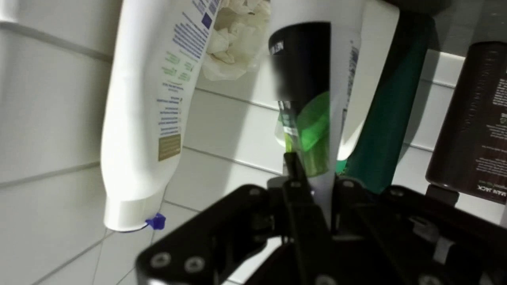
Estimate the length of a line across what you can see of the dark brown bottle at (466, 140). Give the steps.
Actual size: about 12.9 cm
Edges: (466, 56), (466, 193)
Size in pixels = 193 - 56 = 137 px
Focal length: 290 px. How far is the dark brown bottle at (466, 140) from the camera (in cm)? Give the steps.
Depth = focal length * actual size / size in pixels = 290 * 12.9 / 137 = 27.3 cm
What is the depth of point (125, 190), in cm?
18.7
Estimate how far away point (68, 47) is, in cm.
15.4
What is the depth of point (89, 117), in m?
0.184
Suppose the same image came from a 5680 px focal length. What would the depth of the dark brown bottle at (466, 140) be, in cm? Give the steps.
Depth = focal length * actual size / size in pixels = 5680 * 12.9 / 137 = 534.8 cm
